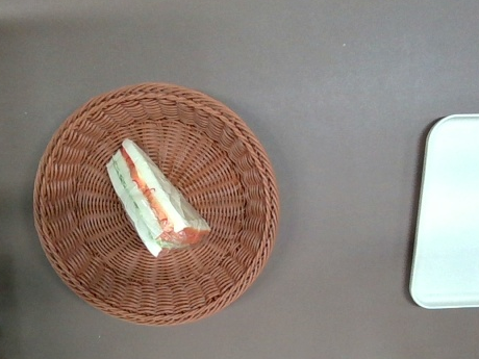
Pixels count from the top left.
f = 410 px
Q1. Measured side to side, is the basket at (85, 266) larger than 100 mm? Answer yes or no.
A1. yes

